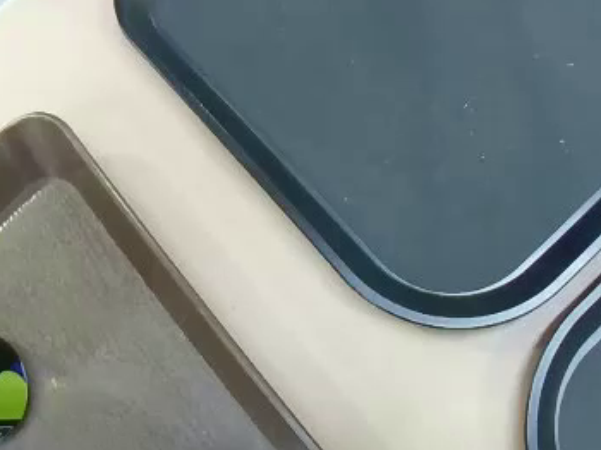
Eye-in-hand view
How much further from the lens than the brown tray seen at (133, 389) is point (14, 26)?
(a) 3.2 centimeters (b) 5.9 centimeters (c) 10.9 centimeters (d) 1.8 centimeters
(b) 5.9 centimeters
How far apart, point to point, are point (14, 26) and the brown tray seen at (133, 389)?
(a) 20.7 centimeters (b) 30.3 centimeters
(a) 20.7 centimeters
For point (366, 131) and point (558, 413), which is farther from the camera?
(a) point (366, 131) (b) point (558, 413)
(a) point (366, 131)
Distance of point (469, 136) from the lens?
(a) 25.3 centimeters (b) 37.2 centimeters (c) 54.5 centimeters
(a) 25.3 centimeters
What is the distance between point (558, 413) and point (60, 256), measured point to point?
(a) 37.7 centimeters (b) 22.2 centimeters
(b) 22.2 centimeters
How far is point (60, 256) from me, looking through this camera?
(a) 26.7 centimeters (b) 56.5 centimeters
(a) 26.7 centimeters
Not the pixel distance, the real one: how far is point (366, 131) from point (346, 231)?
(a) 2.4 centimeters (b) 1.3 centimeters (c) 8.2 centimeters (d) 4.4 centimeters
(d) 4.4 centimeters
